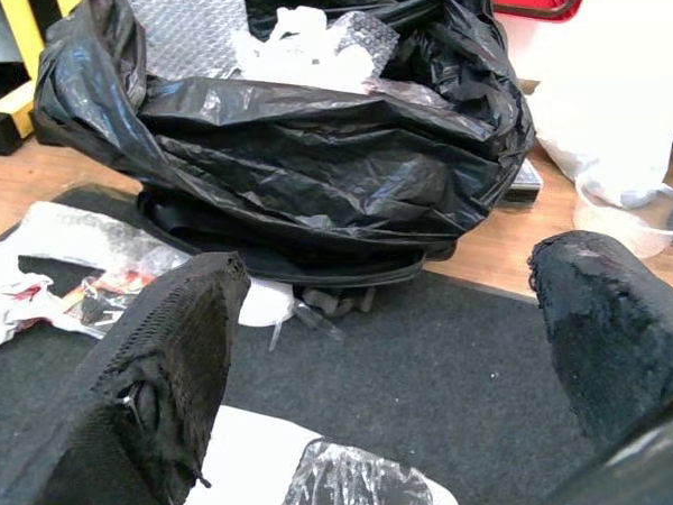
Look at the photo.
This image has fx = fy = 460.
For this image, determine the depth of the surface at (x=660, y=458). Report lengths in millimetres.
55 mm
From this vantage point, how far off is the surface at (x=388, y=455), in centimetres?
39.9 cm
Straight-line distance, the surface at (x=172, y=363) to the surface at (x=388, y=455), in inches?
14.7 in
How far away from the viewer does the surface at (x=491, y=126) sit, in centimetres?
41.1 cm
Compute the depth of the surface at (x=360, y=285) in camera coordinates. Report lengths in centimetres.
46.4 cm
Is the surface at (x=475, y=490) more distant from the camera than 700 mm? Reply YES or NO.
NO
